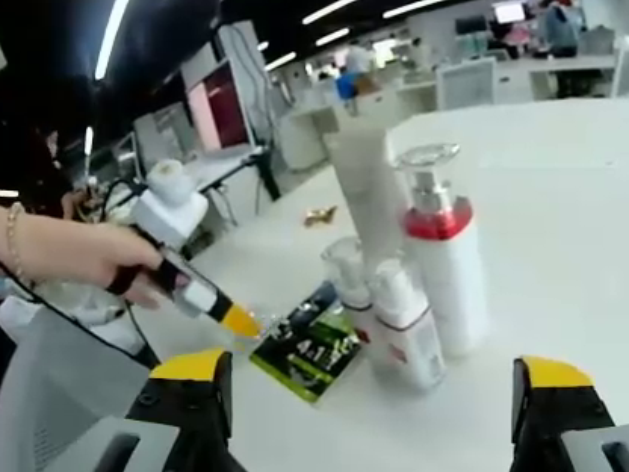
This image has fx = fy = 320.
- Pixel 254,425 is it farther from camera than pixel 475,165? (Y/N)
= N
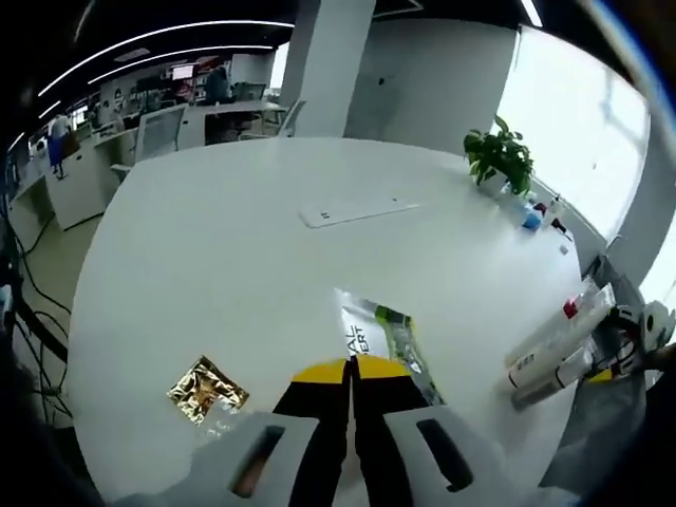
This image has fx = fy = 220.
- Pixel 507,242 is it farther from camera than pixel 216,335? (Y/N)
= Y
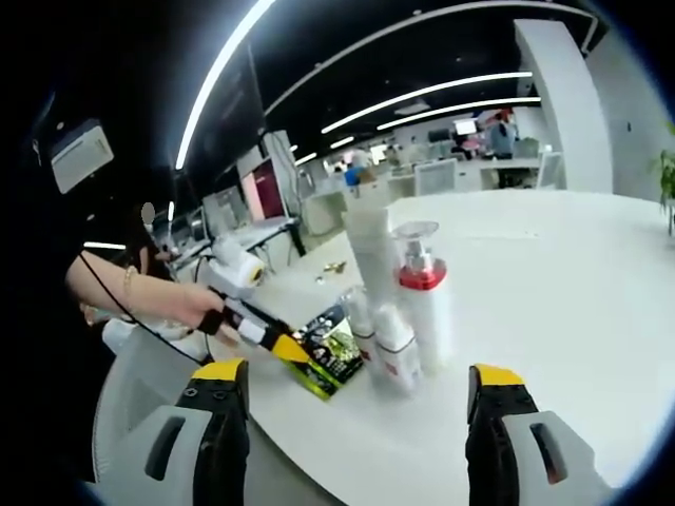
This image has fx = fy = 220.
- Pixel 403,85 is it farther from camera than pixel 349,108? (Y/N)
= N
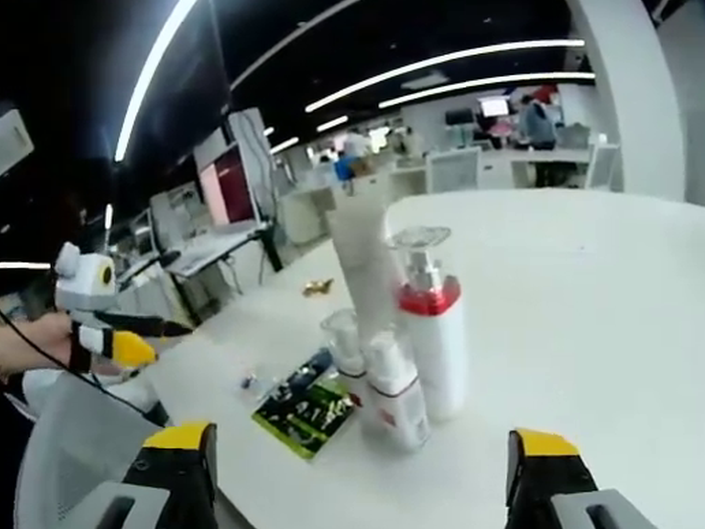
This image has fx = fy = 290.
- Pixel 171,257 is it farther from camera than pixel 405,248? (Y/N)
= Y
